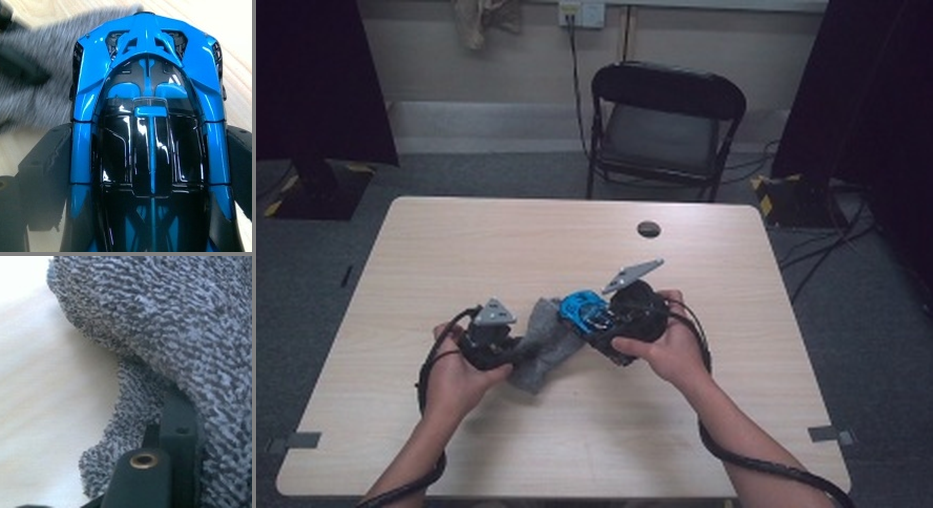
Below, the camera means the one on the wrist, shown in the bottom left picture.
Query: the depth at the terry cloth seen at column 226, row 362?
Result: ~7.5 centimeters.
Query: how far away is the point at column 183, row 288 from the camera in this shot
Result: ~8.5 centimeters.
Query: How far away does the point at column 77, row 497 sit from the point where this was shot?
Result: ~13.3 centimeters.
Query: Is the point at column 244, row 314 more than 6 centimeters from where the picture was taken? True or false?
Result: True.
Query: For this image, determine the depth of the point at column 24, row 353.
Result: ~17.0 centimeters.
